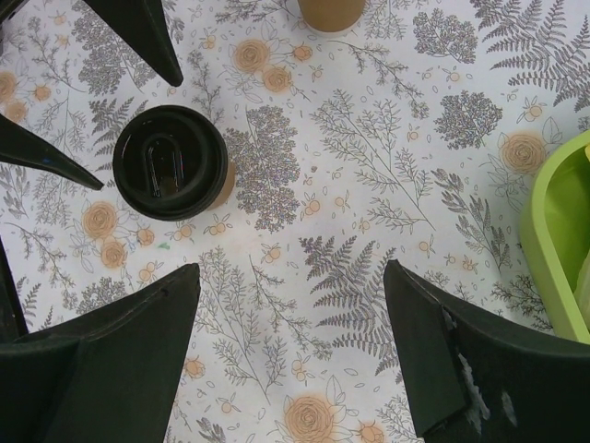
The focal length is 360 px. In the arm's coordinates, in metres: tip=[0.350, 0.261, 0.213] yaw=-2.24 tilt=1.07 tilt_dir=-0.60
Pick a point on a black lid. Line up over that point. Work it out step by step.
Black lid: pixel (171, 161)
Spot straight below the gripper: (320, 285)
Error right in the image ~ -0.114 m
Error up in the image ~ 0.096 m
Image right, in the arm's axes = (cos(yaw), sin(yaw)) = (cos(-2.24), sin(-2.24)) = (-0.620, -0.784)
Image up, in the arm's axes = (-sin(yaw), cos(yaw)) = (0.784, -0.620)
Move = error right * image right + error up * image up = -0.114 * (-0.620, -0.784) + 0.096 * (0.784, -0.620) = (0.146, 0.030) m
Goal = tip + move = (0.350, 0.261) + (0.146, 0.030) = (0.496, 0.291) m
Distance to move = sqrt(0.146**2 + 0.030**2) = 0.149 m
Already lined up (within 0.02 m)? 0.149 >= 0.02, so no
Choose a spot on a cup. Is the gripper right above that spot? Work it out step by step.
Cup: pixel (328, 17)
Spot straight below the gripper: (320, 285)
Error right in the image ~ 0.013 m
Error up in the image ~ 0.250 m
Image right, in the arm's axes = (cos(yaw), sin(yaw)) = (cos(-2.24), sin(-2.24)) = (-0.620, -0.784)
Image up, in the arm's axes = (-sin(yaw), cos(yaw)) = (0.784, -0.620)
Move = error right * image right + error up * image up = 0.013 * (-0.620, -0.784) + 0.250 * (0.784, -0.620) = (0.188, -0.165) m
Goal = tip + move = (0.350, 0.261) + (0.188, -0.165) = (0.538, 0.096) m
Distance to move = sqrt(0.188**2 + (-0.165)**2) = 0.250 m
Lined up (within 0.02 m)? 0.250 >= 0.02, so no
